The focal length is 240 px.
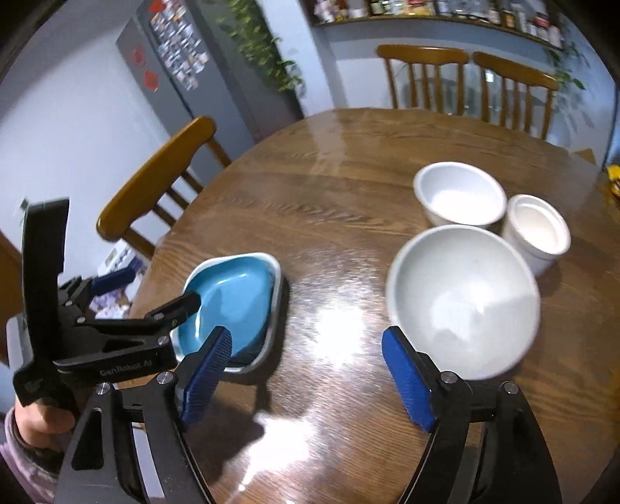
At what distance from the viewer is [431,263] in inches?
8.27

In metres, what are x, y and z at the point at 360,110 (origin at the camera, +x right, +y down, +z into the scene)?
(0.141, -0.413, 0.531)

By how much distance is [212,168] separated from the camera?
1.526 meters

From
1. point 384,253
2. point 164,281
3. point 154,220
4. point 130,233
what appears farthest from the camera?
point 154,220

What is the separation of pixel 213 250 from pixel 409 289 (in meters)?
0.301

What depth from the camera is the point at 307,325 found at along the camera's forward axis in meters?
0.250

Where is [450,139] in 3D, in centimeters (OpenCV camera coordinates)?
(28.5, -25.0, 36.5)

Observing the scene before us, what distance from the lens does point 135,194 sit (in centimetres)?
44.4

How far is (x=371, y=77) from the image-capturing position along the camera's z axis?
1027 millimetres

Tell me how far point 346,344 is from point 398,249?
0.417 ft

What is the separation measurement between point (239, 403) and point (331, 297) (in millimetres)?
156

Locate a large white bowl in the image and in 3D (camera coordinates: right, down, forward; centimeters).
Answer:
(463, 302), at (15.8, 3.8, 20.3)

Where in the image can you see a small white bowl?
[537, 233]

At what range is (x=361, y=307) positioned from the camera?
244 mm

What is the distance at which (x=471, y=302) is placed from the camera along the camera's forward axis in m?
0.199

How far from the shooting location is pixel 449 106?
0.879 m

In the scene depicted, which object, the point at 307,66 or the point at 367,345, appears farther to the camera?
the point at 307,66

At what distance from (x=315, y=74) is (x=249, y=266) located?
131.1 centimetres

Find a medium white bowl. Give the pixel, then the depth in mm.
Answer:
[459,200], 271 mm

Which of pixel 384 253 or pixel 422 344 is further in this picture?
pixel 384 253
